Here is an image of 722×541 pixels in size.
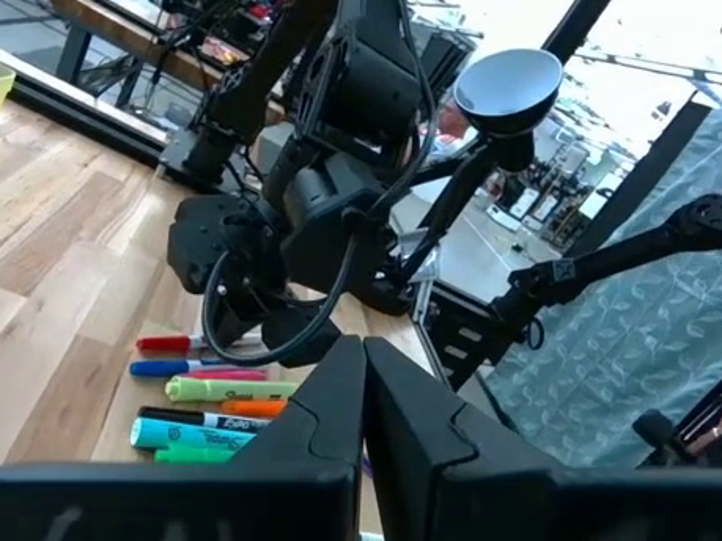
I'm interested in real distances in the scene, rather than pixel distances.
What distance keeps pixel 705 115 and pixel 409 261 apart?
7.923 feet

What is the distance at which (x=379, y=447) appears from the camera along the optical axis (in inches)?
3.41

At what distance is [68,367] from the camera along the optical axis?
0.354 meters

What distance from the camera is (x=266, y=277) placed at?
396 millimetres

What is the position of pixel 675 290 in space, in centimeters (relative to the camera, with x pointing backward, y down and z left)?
(-260.4, 9.7, -153.5)

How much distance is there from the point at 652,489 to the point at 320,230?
0.912 feet

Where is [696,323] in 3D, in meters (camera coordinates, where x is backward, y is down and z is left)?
(-2.456, 0.244, -1.540)

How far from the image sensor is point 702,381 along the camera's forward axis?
237.0 cm

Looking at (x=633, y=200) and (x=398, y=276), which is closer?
(x=398, y=276)

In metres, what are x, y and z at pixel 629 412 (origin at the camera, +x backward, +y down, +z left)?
(-2.580, 0.699, -1.311)

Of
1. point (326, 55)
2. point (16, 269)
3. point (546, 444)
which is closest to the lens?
point (326, 55)

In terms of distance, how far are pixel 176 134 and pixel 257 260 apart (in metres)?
0.546

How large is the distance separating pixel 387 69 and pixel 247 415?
29.0cm

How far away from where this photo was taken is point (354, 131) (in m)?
0.350

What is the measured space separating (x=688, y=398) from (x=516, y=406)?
0.956m

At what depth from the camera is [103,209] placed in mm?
562

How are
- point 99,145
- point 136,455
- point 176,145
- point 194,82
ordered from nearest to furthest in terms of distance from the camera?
point 136,455 < point 99,145 < point 176,145 < point 194,82

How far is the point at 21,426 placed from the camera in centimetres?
29.7

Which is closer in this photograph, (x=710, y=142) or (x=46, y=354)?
(x=46, y=354)

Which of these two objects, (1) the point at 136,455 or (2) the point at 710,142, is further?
(2) the point at 710,142

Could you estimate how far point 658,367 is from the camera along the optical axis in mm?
2542

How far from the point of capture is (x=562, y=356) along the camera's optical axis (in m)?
3.000

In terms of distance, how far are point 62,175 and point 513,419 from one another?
3.039 m
